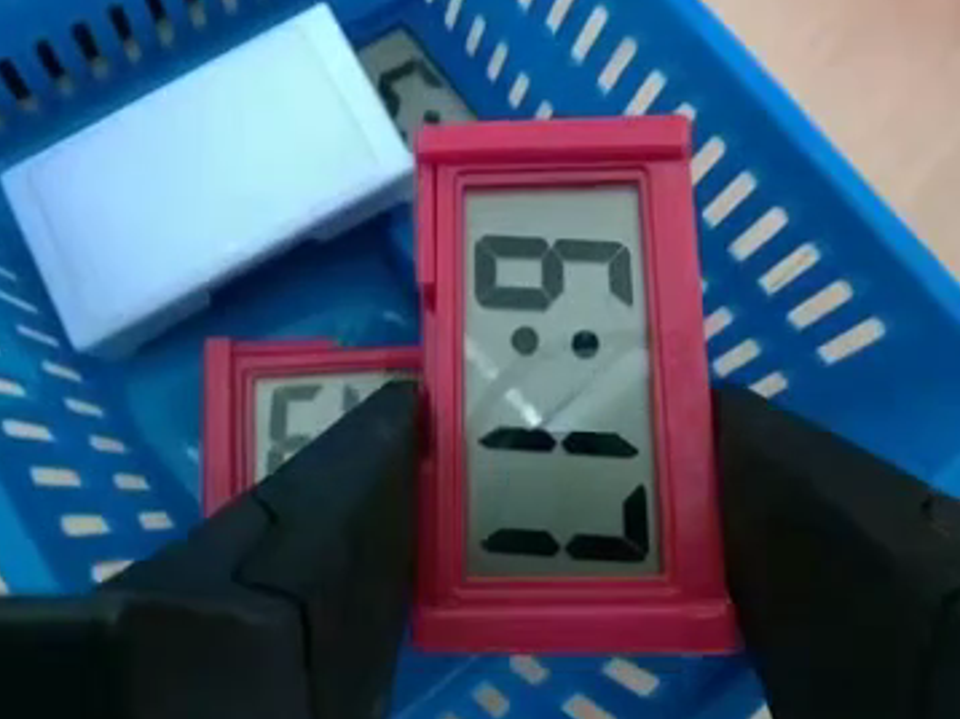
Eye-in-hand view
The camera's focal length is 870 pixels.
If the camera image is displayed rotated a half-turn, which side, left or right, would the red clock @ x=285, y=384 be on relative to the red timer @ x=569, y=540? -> Right
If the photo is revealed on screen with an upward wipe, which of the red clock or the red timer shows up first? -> The red timer
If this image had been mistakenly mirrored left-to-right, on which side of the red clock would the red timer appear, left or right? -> Left
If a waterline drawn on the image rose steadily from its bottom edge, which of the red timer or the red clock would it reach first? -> The red timer
